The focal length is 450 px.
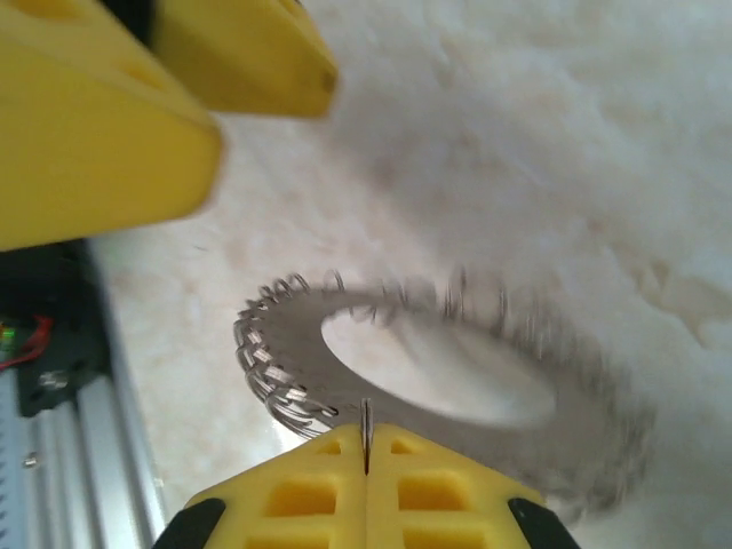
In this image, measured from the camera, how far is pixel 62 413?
294 mm

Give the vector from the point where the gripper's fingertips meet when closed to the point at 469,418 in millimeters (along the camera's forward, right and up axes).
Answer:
(118, 48, -30)

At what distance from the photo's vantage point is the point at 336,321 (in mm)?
256

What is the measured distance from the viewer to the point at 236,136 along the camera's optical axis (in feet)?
1.173

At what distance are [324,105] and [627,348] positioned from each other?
17.0cm

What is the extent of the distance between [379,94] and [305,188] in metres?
0.089

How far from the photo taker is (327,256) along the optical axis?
0.279 meters

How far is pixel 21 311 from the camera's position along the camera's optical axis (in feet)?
1.017

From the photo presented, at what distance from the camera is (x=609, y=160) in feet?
0.802

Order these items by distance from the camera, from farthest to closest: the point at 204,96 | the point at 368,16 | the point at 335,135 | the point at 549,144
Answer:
the point at 368,16
the point at 335,135
the point at 549,144
the point at 204,96

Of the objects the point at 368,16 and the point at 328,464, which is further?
the point at 368,16

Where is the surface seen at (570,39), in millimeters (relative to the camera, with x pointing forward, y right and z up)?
(289, 132, 156)

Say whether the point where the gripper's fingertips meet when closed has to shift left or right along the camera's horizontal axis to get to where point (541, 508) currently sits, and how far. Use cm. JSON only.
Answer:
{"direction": "right", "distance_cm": 2.3}

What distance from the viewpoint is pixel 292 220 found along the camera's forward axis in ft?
0.985

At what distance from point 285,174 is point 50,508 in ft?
0.836

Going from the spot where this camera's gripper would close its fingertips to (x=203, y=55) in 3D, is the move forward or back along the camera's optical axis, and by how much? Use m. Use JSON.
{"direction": "forward", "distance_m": 0.036}

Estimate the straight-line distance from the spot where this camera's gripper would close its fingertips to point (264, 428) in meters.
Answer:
0.166

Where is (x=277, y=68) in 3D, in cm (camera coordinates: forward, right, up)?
(12.8, -2.5, 6.1)

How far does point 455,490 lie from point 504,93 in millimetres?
276

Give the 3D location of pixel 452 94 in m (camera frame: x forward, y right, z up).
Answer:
(0.302, 0.058, 0.125)

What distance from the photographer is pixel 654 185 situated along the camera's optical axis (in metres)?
0.230

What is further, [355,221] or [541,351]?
[355,221]

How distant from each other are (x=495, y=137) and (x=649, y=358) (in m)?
0.152

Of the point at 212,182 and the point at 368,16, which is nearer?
the point at 212,182

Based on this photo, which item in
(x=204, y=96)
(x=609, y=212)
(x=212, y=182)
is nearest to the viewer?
(x=212, y=182)

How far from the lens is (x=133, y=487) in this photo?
25.3 centimetres

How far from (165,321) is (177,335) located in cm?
1.6
